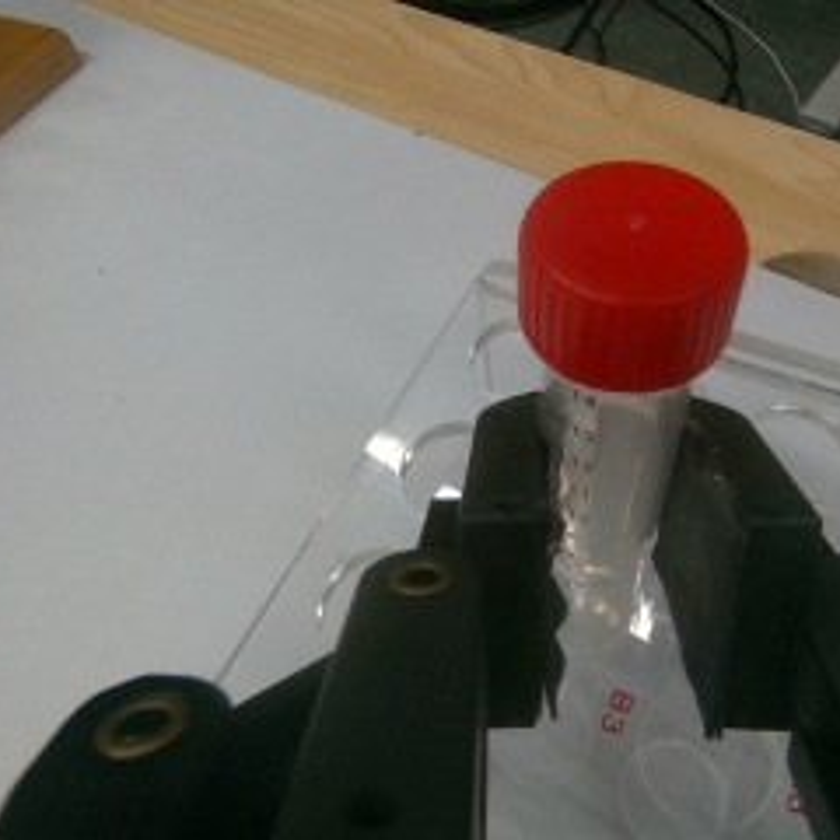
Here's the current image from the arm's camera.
The depth of the red screw cap at (631, 257) is 2 in.
